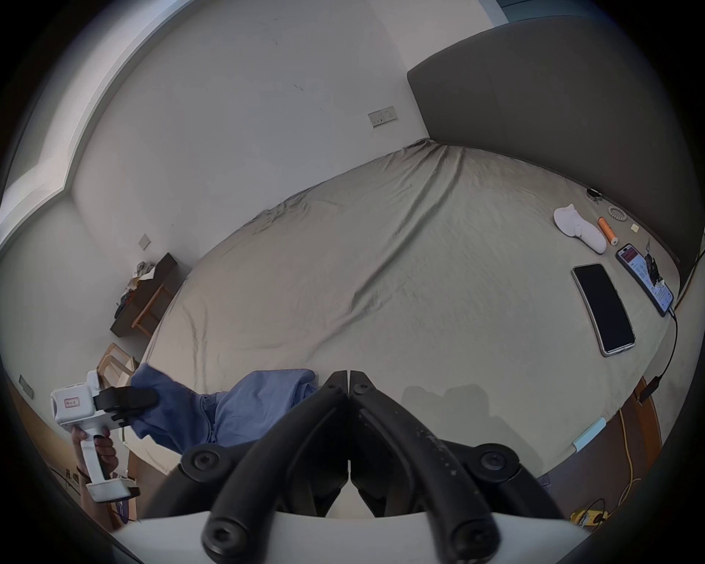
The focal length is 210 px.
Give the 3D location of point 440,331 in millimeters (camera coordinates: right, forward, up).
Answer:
(122, 269, -68)

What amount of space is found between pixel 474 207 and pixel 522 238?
0.16 meters

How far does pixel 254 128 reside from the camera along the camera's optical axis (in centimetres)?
98.4

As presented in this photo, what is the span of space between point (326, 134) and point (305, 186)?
379 millimetres

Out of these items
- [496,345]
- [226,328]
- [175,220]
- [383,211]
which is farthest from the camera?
[175,220]

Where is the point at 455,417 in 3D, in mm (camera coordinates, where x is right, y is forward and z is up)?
(115, 183, -151)

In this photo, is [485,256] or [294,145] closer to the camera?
[485,256]

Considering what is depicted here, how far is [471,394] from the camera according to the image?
0.632 feet

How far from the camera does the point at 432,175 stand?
0.65m

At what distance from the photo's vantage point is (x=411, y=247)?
421 millimetres

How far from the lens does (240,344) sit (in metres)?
0.42

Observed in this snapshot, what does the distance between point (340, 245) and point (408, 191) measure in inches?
12.00

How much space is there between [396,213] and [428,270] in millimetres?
259

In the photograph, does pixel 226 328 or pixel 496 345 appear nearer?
pixel 496 345

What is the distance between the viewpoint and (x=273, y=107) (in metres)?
0.92

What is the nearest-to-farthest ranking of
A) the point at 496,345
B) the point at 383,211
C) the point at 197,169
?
1. the point at 496,345
2. the point at 383,211
3. the point at 197,169

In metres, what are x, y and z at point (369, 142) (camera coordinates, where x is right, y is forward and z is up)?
(0.111, 1.142, 0.899)

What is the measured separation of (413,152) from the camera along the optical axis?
1.00 m

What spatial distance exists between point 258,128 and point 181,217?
92.0 cm

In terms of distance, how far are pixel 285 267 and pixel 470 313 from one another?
50.2cm

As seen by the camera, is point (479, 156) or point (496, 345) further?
point (479, 156)

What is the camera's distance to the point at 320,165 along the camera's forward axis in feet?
3.96

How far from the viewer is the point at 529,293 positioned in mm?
236
